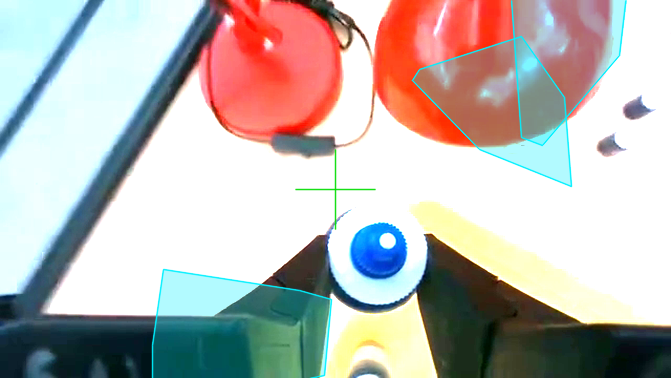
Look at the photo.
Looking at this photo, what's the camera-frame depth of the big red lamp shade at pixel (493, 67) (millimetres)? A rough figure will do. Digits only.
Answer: 147
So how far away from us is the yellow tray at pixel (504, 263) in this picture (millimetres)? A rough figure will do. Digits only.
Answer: 303
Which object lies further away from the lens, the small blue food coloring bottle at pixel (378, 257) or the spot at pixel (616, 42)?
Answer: spot at pixel (616, 42)
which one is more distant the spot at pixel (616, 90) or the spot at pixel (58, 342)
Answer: spot at pixel (616, 90)
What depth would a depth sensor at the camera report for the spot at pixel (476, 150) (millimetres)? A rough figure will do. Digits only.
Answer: 326
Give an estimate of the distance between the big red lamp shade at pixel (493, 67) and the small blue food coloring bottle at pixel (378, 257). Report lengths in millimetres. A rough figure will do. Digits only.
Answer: 110
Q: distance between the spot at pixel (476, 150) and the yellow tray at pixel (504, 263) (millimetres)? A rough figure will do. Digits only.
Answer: 108
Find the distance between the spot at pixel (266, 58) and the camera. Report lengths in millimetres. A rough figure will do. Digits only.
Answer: 334
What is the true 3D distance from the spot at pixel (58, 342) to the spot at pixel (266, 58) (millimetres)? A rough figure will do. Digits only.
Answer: 336
